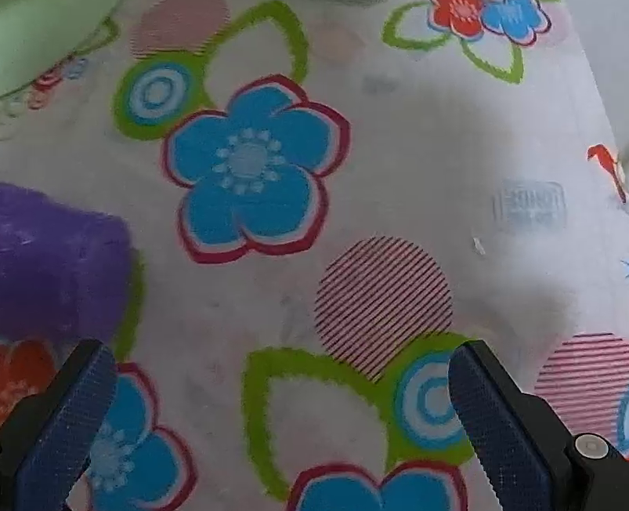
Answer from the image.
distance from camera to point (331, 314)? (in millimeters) About 189 mm.
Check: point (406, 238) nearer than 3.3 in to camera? No.
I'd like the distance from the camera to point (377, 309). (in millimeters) About 189 mm.
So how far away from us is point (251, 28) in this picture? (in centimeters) About 23.8 cm.
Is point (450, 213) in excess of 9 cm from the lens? Yes.
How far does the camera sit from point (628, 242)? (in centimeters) About 18.7 cm.
